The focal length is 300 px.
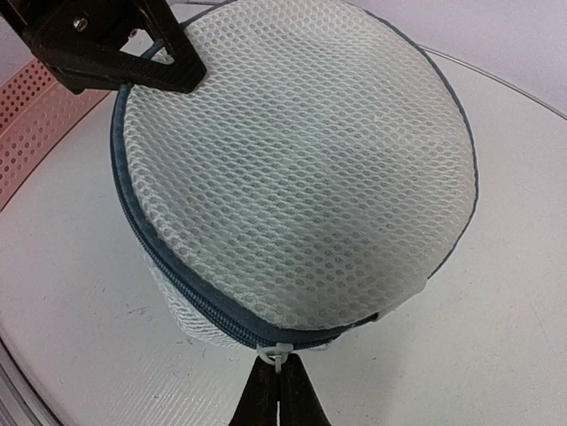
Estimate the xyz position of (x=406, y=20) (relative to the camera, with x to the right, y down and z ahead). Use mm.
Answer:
(243, -363, 460)

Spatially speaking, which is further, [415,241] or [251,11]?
[251,11]

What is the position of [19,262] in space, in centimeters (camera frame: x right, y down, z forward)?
(-31.2, 5.8, 27.2)

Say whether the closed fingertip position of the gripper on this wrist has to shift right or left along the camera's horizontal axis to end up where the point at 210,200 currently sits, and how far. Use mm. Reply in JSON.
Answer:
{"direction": "left", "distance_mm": 24}

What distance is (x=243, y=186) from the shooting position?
108 mm

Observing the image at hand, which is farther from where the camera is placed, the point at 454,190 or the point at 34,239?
the point at 34,239

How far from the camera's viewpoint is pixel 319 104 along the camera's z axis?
0.407 feet

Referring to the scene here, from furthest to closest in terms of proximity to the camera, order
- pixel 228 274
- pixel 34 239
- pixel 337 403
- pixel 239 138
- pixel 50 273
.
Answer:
pixel 34 239
pixel 50 273
pixel 337 403
pixel 239 138
pixel 228 274

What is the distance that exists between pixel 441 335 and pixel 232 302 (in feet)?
0.70

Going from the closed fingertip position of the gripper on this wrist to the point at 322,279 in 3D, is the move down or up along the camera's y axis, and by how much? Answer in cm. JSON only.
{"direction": "up", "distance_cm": 3.0}

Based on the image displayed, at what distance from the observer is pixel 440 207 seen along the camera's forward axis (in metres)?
0.11

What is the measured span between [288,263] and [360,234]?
0.091 feet

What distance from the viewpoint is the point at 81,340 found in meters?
0.23

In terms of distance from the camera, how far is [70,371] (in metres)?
0.21

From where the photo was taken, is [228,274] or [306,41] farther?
[306,41]

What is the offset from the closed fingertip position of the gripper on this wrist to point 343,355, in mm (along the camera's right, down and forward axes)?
(51, 60, 123)

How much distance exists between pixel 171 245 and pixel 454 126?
134 millimetres

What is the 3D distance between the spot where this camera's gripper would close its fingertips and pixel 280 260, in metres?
0.04

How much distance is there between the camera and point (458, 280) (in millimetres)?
240

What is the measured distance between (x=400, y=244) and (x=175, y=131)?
9.6cm

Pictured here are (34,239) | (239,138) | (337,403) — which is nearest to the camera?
(239,138)

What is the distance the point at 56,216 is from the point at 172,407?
0.853ft

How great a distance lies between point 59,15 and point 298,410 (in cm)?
17.0

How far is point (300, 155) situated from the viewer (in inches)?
4.52

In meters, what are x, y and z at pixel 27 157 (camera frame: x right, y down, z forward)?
(-0.359, -0.080, 0.328)

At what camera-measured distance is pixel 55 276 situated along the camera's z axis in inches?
10.31

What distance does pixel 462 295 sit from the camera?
0.23 metres
